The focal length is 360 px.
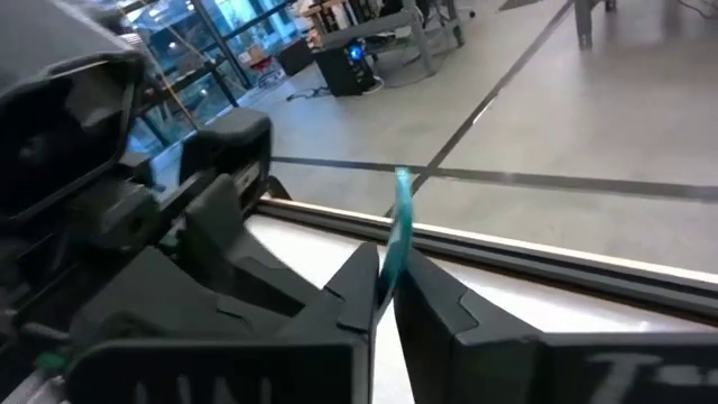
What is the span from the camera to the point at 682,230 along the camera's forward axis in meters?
1.180

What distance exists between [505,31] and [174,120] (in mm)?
3600

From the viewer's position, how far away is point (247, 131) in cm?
17.3

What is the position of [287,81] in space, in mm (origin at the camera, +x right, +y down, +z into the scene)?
(-1005, -1685, 5139)

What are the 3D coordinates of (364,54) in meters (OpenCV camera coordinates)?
(0.047, -1.391, 3.462)

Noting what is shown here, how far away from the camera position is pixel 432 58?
3396 mm

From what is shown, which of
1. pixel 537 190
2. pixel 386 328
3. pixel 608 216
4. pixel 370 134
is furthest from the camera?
pixel 370 134

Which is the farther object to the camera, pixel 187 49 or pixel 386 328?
pixel 187 49

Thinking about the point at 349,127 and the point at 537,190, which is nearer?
the point at 537,190

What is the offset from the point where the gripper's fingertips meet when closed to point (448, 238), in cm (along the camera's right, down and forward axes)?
(8.0, 2.0, 26.3)

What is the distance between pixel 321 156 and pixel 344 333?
2.814 metres

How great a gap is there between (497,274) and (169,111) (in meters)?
4.560

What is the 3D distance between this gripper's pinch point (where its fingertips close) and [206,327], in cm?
6.2

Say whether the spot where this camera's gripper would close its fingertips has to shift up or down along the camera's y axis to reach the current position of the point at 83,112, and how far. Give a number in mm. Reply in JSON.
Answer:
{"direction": "up", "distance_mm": 45}

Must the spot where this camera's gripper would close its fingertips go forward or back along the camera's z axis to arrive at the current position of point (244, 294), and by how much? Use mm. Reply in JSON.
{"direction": "forward", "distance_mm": 29}

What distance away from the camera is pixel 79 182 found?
121 millimetres

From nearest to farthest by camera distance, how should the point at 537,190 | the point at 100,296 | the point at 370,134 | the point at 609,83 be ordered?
the point at 100,296 < the point at 537,190 < the point at 609,83 < the point at 370,134

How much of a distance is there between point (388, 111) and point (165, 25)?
280.7 centimetres

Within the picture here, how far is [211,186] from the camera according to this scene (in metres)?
0.144

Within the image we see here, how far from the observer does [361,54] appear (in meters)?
3.455

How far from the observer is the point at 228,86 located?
178.37 inches

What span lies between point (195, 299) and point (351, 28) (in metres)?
3.693

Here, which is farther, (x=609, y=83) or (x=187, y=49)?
(x=187, y=49)

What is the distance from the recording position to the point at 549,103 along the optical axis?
2.080 meters

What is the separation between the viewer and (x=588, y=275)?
0.278 m

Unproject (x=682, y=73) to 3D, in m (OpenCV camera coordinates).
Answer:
(1.593, -0.627, 1.782)

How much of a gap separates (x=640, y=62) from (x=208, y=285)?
8.517 feet
